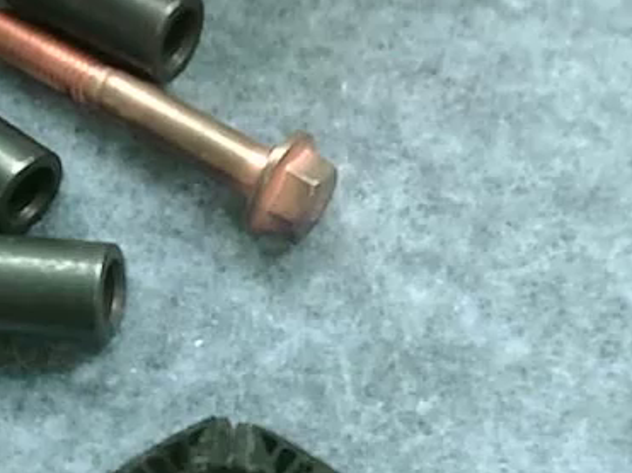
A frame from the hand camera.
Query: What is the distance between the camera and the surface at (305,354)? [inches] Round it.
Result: roughly 5 inches
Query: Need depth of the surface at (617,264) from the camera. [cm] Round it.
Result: roughly 14 centimetres
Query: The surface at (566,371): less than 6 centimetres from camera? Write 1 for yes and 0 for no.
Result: 0
